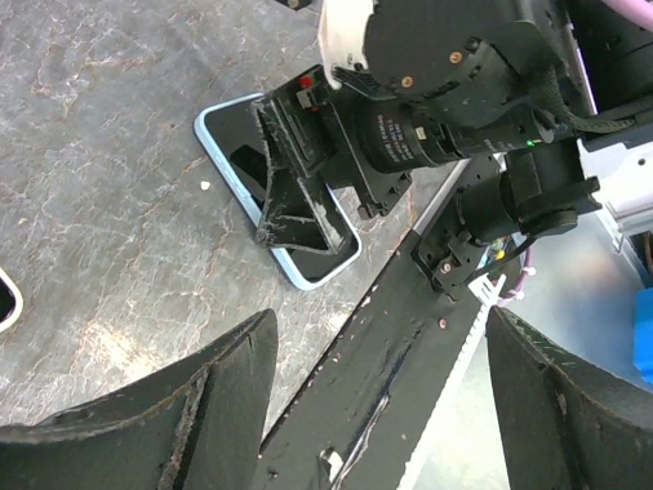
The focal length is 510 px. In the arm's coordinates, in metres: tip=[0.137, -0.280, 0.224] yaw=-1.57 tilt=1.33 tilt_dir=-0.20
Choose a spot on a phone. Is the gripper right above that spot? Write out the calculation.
Phone: at (229, 136)
Going straight down, the gripper lands at: (158, 390)
Gap right in the picture ≈ 0.017 m
Gap up in the picture ≈ 0.182 m
Picture right, in the arm's axes = (cos(yaw), sin(yaw)) = (cos(-1.57), sin(-1.57)) = (0.001, -1.000)
Picture up, in the arm's axes = (-sin(yaw), cos(yaw)) = (1.000, 0.001)
Move = gap right · picture right + gap up · picture up = 0.017 · (0.001, -1.000) + 0.182 · (1.000, 0.001) = (0.182, -0.017) m
Target = tip + move = (0.137, -0.280) + (0.182, -0.017) = (0.319, -0.297) m
Length of the move = √(0.182² + (-0.017)²) = 0.183 m
Lined up (within 0.02 m)? 0.183 ≥ 0.02, so no
